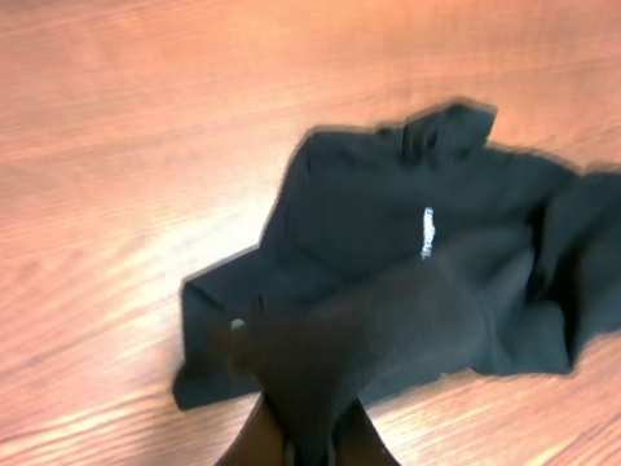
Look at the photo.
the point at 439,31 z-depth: 48.7 centimetres.
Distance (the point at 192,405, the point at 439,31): 46.9 centimetres.
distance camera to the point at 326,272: 37.1 centimetres.
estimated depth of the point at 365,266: 37.9 centimetres.
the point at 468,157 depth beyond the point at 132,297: 9.5 centimetres.
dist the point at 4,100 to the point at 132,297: 20.6 centimetres.
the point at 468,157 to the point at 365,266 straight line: 16.5 centimetres.
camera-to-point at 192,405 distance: 32.0 centimetres.
